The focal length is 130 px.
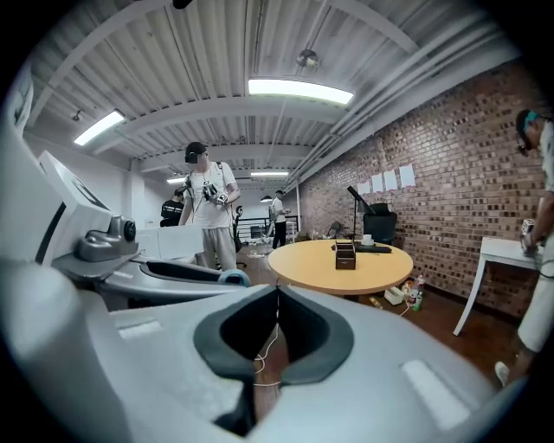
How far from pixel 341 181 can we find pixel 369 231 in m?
1.634

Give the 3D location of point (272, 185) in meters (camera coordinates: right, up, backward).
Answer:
(-0.270, 1.448, -5.359)

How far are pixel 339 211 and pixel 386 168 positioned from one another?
1.576 meters

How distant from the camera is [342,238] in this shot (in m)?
3.061

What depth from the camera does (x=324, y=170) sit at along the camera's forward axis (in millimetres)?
3655

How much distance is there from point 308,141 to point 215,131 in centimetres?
242.9

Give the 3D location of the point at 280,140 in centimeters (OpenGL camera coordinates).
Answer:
(3.6, 214.2, -320.5)

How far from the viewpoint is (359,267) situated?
614 millimetres

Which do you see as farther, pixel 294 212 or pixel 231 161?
pixel 294 212

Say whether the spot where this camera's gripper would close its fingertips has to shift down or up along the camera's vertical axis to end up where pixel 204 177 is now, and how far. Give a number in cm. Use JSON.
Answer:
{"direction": "up", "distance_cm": 45.2}

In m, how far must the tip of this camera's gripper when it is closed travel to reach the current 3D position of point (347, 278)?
0.568

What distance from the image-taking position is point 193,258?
967 millimetres

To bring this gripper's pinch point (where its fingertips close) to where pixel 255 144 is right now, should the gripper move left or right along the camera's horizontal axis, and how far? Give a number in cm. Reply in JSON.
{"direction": "left", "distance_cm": 61.0}

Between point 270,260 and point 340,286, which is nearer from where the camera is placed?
point 340,286

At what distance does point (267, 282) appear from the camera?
6.788 feet

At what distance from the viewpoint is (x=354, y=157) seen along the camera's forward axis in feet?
7.848

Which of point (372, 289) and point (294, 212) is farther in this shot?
point (294, 212)

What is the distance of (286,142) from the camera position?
10.870ft

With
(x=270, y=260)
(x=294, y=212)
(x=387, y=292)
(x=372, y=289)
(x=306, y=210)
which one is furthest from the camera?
(x=294, y=212)

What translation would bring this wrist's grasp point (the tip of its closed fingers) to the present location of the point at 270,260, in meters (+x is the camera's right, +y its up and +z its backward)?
(-0.049, -0.221, -0.769)

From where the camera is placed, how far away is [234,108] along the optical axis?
5.337 ft

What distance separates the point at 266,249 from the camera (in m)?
4.170

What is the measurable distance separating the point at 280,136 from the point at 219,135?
4.920 feet

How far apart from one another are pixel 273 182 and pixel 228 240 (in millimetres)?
4515

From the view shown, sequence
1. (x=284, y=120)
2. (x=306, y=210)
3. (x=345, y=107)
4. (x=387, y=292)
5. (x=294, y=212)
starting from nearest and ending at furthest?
1. (x=387, y=292)
2. (x=345, y=107)
3. (x=284, y=120)
4. (x=306, y=210)
5. (x=294, y=212)

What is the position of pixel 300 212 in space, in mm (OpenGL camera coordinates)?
(998, 351, -5845)

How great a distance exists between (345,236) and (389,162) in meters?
1.412
